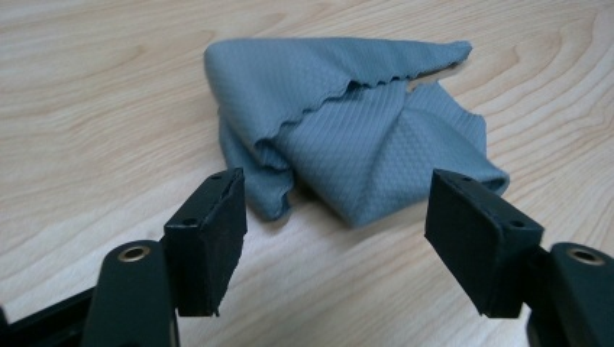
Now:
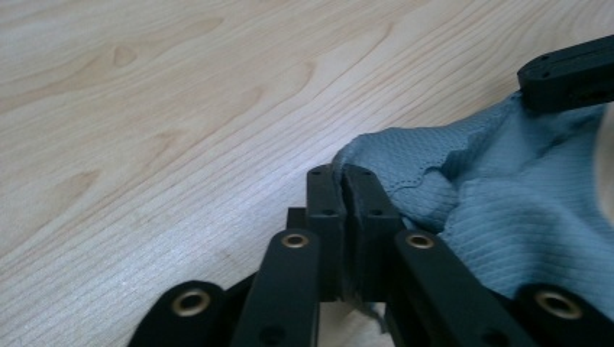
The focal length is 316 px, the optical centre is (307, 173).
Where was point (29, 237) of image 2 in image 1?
[252, 35]
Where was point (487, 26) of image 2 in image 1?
out of view
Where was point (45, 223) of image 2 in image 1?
[260, 31]
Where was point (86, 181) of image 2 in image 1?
[278, 17]
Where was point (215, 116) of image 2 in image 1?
[350, 0]
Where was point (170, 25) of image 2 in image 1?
out of view
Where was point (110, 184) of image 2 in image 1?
[293, 20]
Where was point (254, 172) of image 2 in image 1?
[378, 27]
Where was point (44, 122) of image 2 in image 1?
out of view
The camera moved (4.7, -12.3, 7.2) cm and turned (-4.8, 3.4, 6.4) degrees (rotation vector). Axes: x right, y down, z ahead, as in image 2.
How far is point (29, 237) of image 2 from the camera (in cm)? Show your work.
In image 1: (252, 35)
Lens distortion: small
Corrected for the turn = (252, 35) rotated by (4.8, -3.4, -6.4) degrees = (212, 9)
Shift in y = 9 − 237 = -228 px
Pixels from centre = 9 − 173 = -164 px
Depth = (focal length × move down − pixels from centre × move ahead) / shift = (316 × (-12.3) − (-164) × 7.2) / (-228) = (-3886.8 − (-1180.8)) / (-228) = -2706 / (-228) = 11.9 cm
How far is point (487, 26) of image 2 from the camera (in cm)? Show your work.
In image 1: out of view, so can't triangulate
Estimated depth ≈ 20.4 cm
